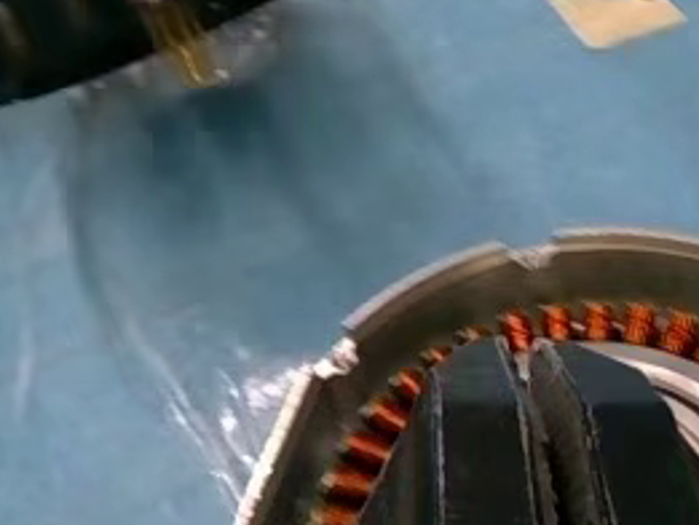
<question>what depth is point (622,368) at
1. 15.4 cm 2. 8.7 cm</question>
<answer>2</answer>
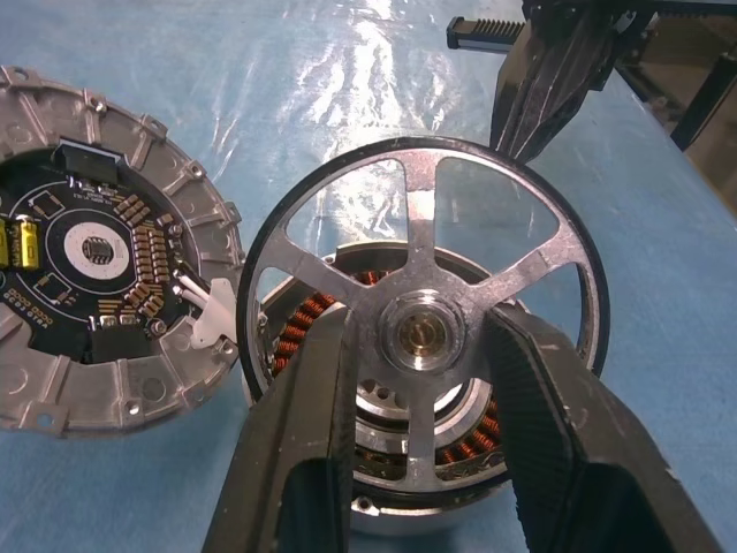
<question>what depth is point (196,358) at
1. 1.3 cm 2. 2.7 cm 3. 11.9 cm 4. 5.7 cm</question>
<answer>3</answer>
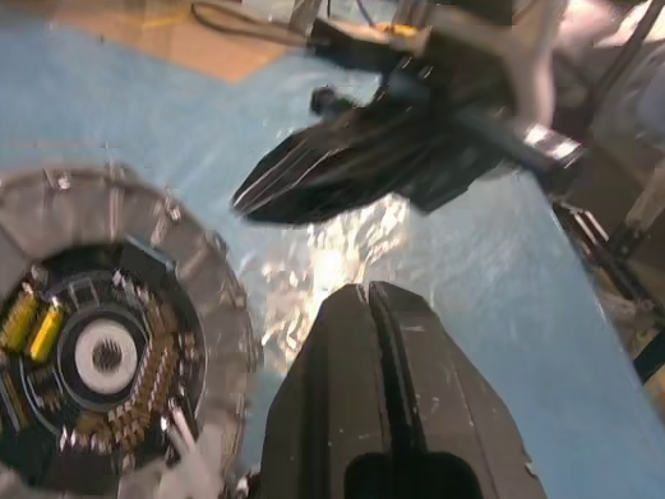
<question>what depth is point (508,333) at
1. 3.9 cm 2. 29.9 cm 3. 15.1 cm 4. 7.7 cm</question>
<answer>2</answer>
